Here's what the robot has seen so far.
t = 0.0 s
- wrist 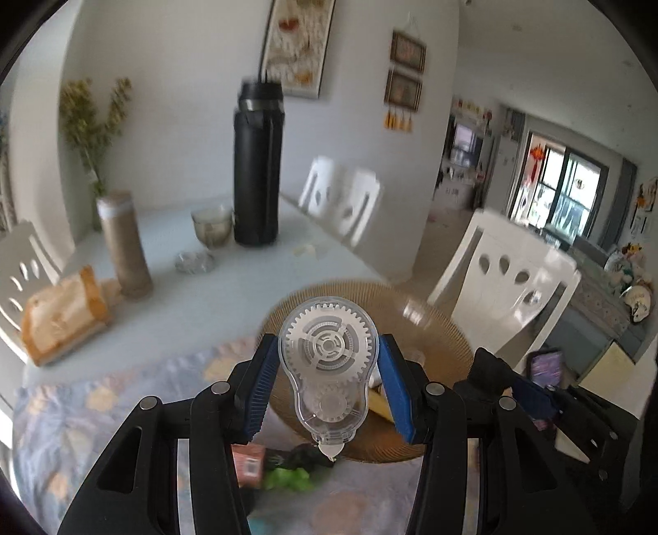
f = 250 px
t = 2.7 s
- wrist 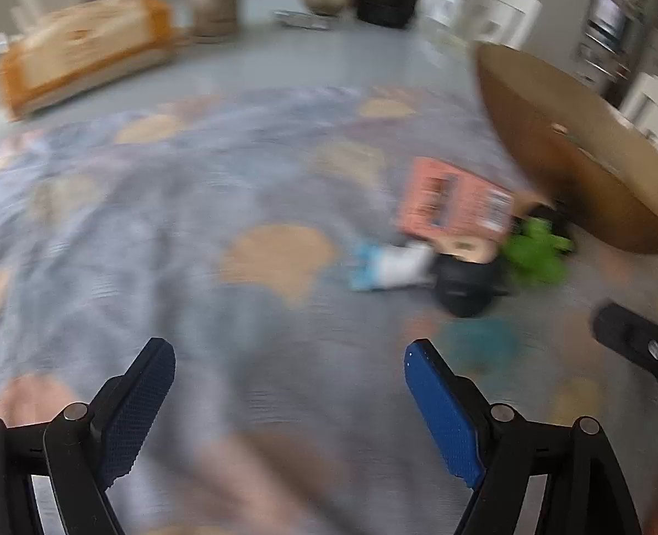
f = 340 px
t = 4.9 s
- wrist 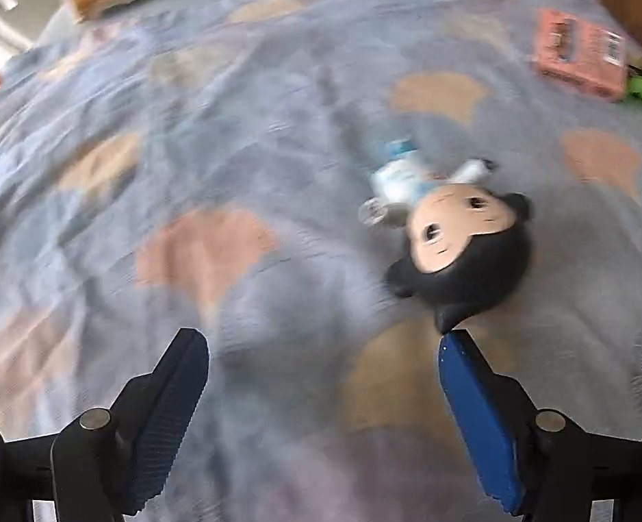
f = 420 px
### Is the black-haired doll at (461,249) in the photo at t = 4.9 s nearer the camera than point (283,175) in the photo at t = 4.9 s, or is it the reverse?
black-haired doll at (461,249) in the photo at t = 4.9 s

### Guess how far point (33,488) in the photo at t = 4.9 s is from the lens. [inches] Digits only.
2.4

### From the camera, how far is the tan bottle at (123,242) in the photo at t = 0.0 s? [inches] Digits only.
12.7

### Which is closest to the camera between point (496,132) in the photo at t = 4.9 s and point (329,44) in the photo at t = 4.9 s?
point (496,132) in the photo at t = 4.9 s

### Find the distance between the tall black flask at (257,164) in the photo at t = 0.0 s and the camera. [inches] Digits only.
18.4

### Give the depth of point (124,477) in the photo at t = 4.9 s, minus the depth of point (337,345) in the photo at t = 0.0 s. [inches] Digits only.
-2.0

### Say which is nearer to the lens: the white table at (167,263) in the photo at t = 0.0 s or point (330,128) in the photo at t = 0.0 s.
white table at (167,263) in the photo at t = 0.0 s

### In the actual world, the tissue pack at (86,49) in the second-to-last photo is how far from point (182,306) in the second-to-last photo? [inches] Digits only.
11.2

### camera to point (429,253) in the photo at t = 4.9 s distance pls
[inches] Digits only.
4.7

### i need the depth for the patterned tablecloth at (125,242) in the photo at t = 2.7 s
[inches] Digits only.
5.9

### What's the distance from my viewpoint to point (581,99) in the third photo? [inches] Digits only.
7.6

